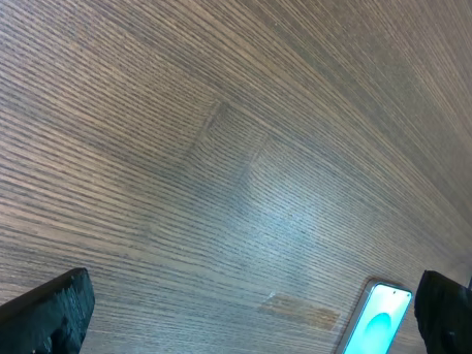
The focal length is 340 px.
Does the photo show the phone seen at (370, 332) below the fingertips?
Yes.

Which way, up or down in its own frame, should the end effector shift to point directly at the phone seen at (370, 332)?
It's down in the gripper's frame.

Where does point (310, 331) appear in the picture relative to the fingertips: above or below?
Point (310, 331) appears below the fingertips in the picture.

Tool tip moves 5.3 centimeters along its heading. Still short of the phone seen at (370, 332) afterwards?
yes

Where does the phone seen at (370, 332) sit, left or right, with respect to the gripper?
I'm going with right.

